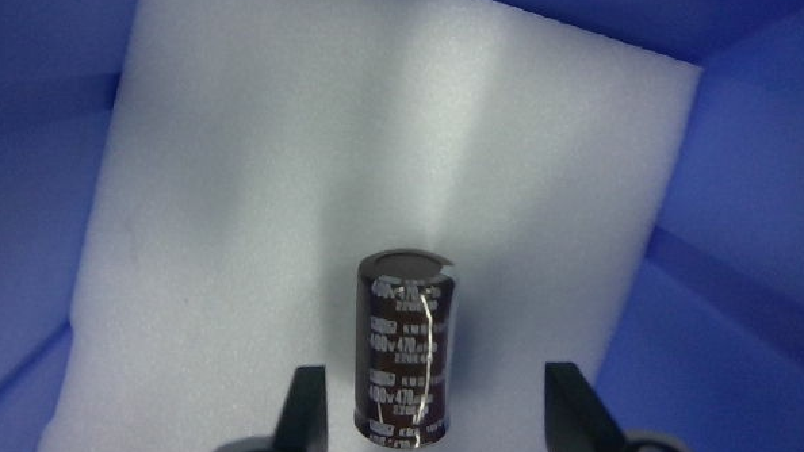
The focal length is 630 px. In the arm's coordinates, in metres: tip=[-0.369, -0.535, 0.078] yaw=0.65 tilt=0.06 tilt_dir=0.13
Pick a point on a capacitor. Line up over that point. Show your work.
Capacitor: at (406, 287)
Where the gripper would land: (420, 342)
Error right in the picture ≈ -0.004 m
Error up in the picture ≈ 0.017 m
Picture right, in the arm's axes = (cos(yaw), sin(yaw)) = (cos(0.65), sin(0.65)) = (0.796, 0.605)
Picture up, in the arm's axes = (-sin(yaw), cos(yaw)) = (-0.605, 0.796)
Move = error right × picture right + error up × picture up = -0.004 × (0.796, 0.605) + 0.017 × (-0.605, 0.796) = (-0.013, 0.011) m
Target = tip + move = (-0.369, -0.535) + (-0.013, 0.011) = (-0.382, -0.524) m
Length of the move = √((-0.013)² + 0.011²) = 0.017 m
Lined up to begin with (within 0.02 m)? 0.017 < 0.02, so yes
